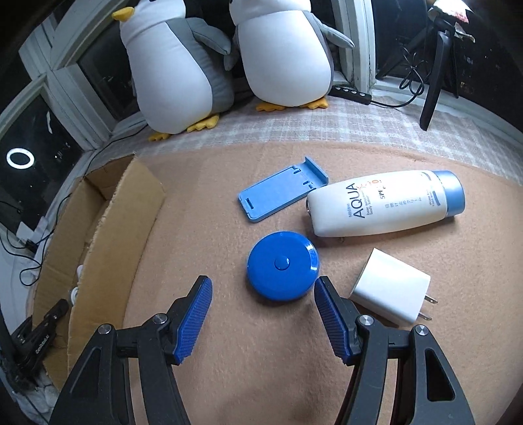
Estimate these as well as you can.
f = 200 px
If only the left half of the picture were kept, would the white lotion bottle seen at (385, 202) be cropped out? Yes.
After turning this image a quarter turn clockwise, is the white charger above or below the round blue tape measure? Below.
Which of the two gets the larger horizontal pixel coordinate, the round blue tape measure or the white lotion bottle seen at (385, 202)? The white lotion bottle.
